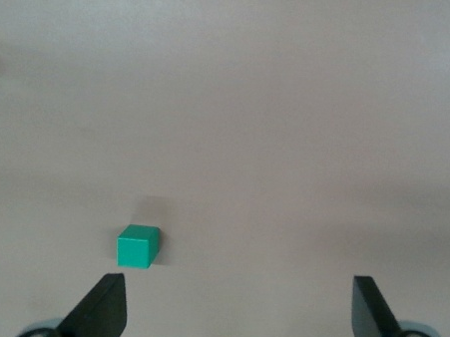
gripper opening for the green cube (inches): 2.6
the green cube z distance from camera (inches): 23.1
